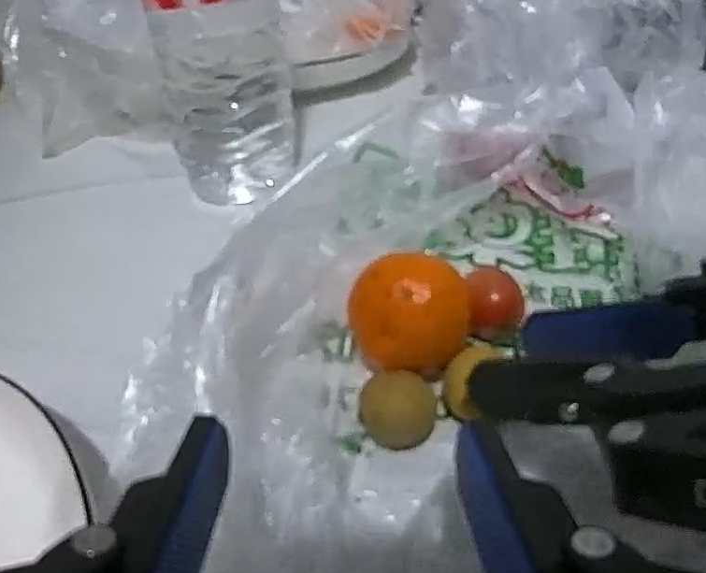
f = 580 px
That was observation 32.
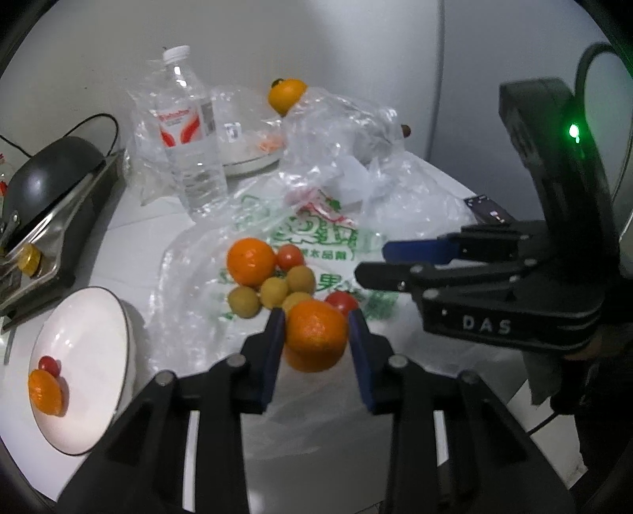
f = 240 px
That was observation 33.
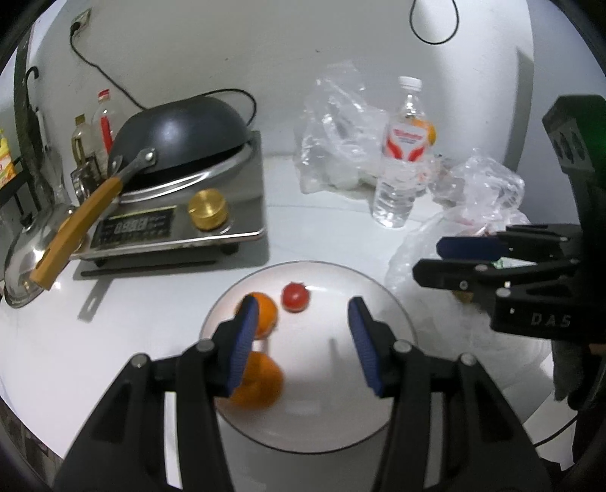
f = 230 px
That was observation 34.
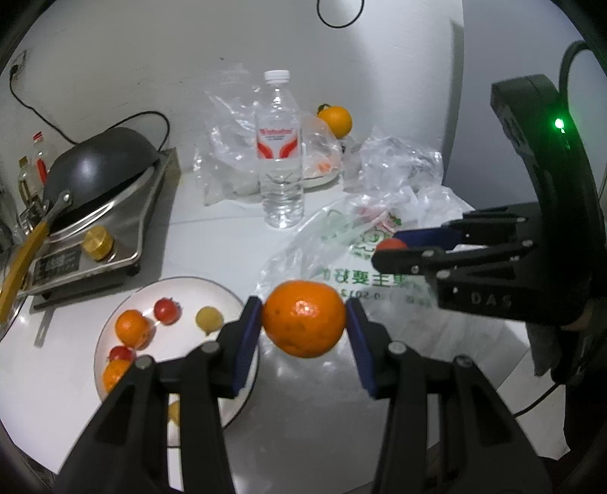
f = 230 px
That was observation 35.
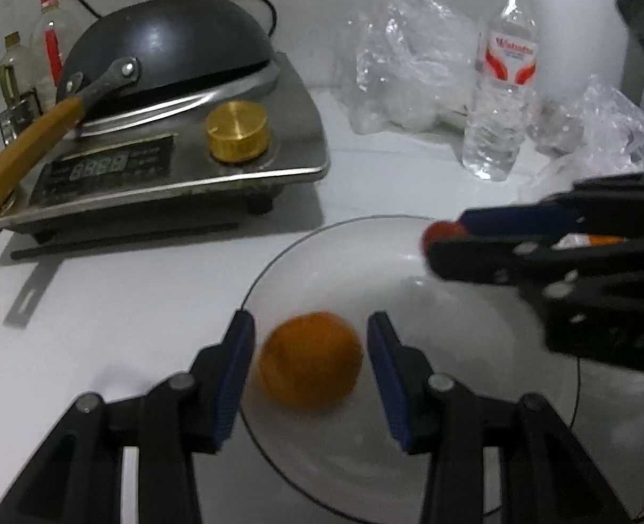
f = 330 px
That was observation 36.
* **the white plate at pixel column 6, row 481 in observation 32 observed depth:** 17.0 centimetres.
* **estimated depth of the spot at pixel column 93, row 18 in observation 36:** 36.2 centimetres.
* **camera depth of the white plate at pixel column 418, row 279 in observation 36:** 20.0 centimetres.
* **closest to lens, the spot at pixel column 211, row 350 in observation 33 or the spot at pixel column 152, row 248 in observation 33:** The spot at pixel column 211, row 350 in observation 33.
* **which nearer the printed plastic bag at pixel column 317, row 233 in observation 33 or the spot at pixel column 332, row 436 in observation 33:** The spot at pixel column 332, row 436 in observation 33.
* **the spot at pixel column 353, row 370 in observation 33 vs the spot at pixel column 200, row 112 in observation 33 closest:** The spot at pixel column 353, row 370 in observation 33.
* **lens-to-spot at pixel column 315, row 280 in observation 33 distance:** 20.4 centimetres.
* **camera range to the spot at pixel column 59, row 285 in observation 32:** 25.9 centimetres.
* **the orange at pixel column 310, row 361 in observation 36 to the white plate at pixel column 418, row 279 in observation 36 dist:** 11.1 centimetres.
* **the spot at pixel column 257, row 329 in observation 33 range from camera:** 18.5 centimetres.
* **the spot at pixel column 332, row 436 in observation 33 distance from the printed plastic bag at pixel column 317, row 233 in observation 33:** 20.1 centimetres.
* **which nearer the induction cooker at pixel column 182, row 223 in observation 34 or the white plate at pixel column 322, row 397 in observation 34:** The white plate.
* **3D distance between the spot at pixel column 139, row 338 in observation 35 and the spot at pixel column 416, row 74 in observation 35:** 96.7 centimetres.
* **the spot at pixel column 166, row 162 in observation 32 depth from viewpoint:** 33.7 centimetres.
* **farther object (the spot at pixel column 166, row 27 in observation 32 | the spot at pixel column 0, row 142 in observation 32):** The spot at pixel column 0, row 142 in observation 32.
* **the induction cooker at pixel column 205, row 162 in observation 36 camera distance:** 19.0 centimetres.
